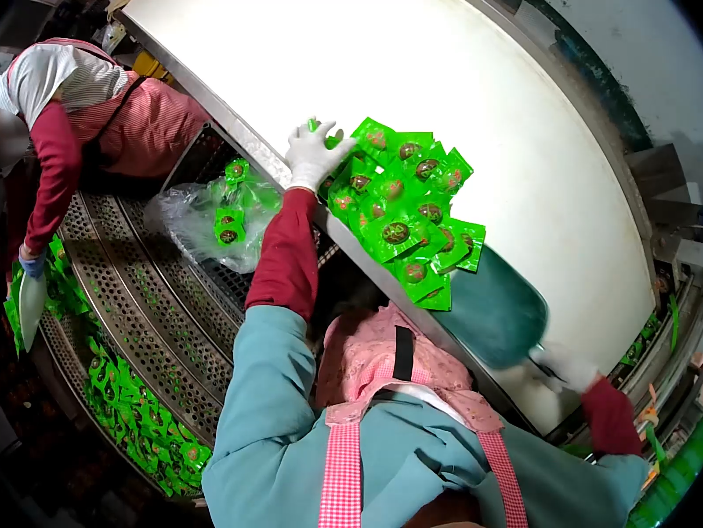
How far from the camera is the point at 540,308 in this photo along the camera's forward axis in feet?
1.317

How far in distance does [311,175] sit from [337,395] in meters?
0.376

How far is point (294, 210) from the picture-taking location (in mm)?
412

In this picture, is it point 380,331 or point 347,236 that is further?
point 380,331

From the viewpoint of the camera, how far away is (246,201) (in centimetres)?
73.9

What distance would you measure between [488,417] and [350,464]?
0.163m

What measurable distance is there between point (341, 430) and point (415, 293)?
1.077ft

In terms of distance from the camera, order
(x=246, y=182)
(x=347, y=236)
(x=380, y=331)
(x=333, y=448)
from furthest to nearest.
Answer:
(x=246, y=182) > (x=380, y=331) > (x=347, y=236) > (x=333, y=448)

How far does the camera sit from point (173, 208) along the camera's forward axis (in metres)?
0.604

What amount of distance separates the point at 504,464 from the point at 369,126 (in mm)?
558

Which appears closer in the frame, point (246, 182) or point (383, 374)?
point (383, 374)

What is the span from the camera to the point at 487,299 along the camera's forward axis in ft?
1.618

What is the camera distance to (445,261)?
0.515m

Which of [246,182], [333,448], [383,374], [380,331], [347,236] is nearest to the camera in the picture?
[333,448]

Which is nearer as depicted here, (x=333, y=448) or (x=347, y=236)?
(x=333, y=448)

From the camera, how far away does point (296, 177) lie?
43.6cm

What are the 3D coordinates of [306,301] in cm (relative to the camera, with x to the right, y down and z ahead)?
(-6.8, 5.6, 39.9)

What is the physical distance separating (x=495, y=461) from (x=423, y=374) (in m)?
0.233

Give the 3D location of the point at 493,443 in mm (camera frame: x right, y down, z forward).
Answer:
(137, 173, 190)

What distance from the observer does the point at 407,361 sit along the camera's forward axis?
41.7 cm

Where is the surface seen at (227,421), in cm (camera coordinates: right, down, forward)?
(-12.3, 15.9, 21.6)

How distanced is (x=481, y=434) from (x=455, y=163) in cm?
45.3

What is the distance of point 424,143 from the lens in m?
0.479
